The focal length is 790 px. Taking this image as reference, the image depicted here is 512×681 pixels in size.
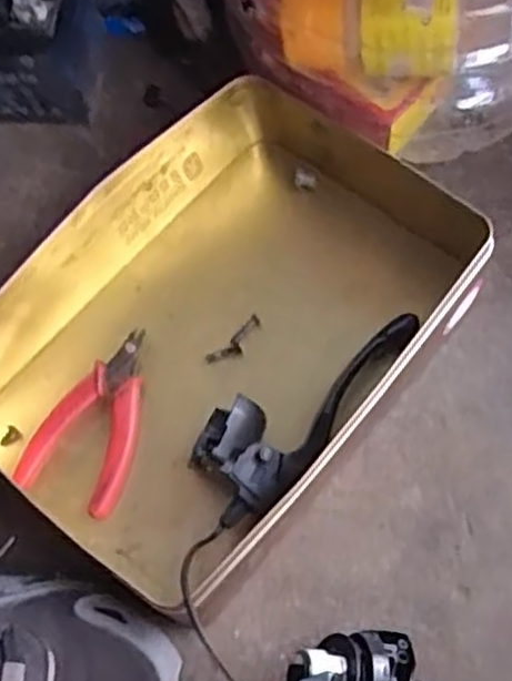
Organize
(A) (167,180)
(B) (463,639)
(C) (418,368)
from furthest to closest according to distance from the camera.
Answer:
(A) (167,180)
(C) (418,368)
(B) (463,639)

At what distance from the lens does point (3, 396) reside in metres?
0.546

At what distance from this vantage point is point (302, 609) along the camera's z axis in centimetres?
44.9

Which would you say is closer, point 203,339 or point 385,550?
point 385,550

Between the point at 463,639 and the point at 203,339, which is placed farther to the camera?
the point at 203,339

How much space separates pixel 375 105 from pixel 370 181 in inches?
1.84

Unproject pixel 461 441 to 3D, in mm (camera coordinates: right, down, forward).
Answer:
(132, 65, 491)

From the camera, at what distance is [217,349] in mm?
540

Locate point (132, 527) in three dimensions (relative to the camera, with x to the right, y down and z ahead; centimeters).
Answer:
(-7.3, 11.5, 48.5)

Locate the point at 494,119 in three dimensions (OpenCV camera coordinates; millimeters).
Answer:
(166, -148, 557)

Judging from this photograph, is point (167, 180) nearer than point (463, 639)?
No

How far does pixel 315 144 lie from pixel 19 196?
21.4 cm

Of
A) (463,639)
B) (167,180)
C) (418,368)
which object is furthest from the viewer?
(167,180)

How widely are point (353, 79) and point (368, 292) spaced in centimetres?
13.1

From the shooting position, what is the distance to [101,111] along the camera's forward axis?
25.51 inches

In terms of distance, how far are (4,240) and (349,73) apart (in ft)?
0.857

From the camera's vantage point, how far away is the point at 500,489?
47.1 centimetres

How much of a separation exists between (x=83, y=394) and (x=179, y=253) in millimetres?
132

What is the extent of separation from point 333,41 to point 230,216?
0.143 m

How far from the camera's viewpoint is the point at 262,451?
46.3 cm

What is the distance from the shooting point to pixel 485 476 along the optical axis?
0.478 m

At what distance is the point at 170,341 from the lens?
0.548 metres

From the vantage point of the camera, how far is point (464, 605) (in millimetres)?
434
